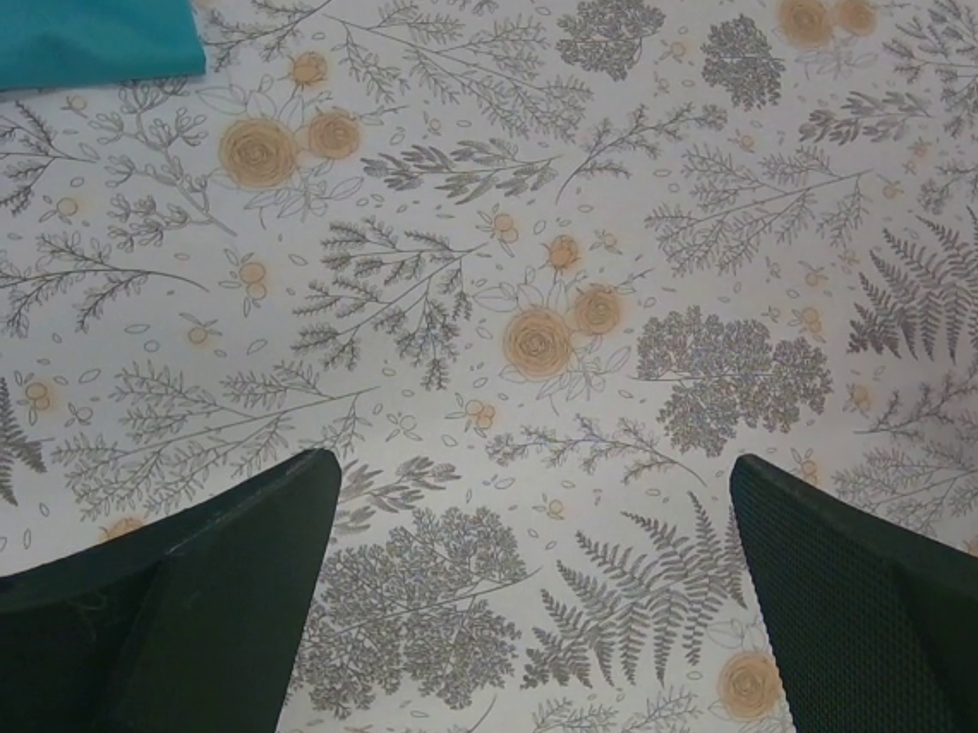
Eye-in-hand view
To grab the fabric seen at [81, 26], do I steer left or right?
Left.
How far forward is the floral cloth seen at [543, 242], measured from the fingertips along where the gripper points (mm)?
231 mm more.
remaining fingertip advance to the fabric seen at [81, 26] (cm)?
I'd say 25.8 cm.
